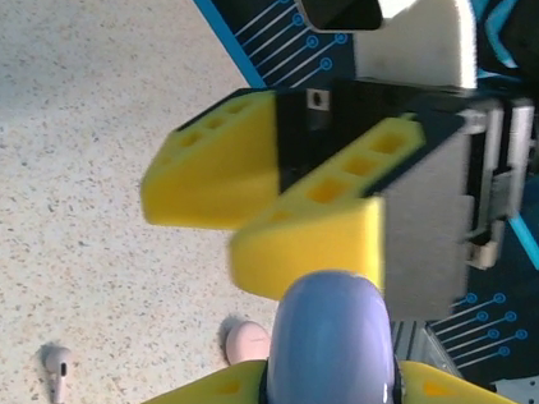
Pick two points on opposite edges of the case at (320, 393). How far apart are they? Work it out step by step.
True span ~ 2.0 cm
Endpoints: (266, 393), (396, 393)
Span in the image = 396 - 266 = 130 px
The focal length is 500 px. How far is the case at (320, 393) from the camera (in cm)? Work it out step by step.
Distance from the camera = focal length * true span / span in the image = 500 * 2.0 / 130 = 7.7 cm
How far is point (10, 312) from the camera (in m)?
0.296
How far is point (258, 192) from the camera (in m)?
0.195
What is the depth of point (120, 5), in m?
0.527
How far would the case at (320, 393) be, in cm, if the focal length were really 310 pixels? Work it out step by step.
Distance from the camera = focal length * true span / span in the image = 310 * 2.0 / 130 = 4.8 cm
